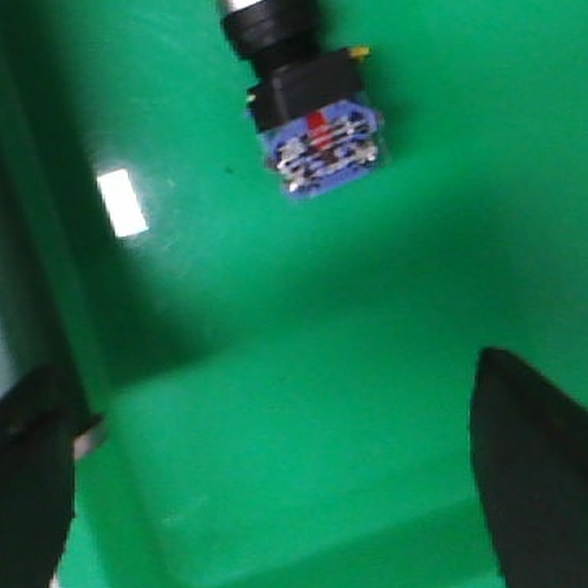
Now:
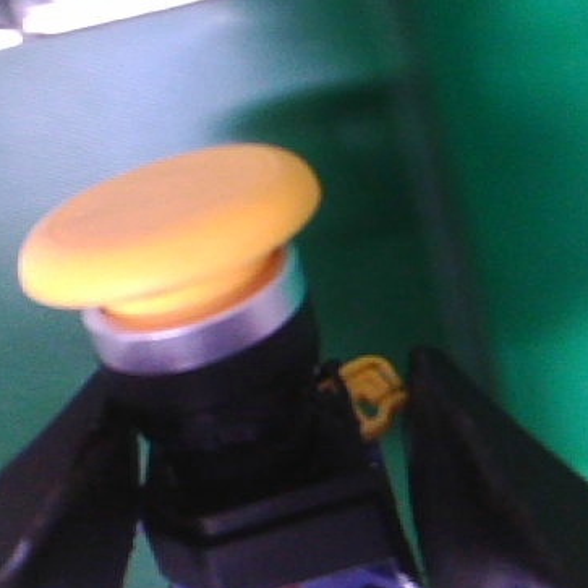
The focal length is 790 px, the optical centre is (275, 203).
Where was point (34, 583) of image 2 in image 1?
on the gripper
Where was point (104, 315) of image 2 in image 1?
moved
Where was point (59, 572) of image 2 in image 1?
on the gripper
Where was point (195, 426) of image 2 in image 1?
moved
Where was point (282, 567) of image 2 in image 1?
moved
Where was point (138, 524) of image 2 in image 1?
on the gripper
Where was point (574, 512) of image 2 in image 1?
on the gripper
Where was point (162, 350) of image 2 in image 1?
moved
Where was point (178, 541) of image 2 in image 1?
on the gripper
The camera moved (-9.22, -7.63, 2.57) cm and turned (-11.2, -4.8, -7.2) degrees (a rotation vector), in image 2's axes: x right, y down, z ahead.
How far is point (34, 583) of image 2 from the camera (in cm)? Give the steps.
Match in image 1: it moves with the camera, so can't triangulate
Depth by eye ≈ 6.4 cm
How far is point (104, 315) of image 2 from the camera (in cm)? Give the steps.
Match in image 1: it moved, so can't triangulate
Depth by eye ≈ 9.7 cm
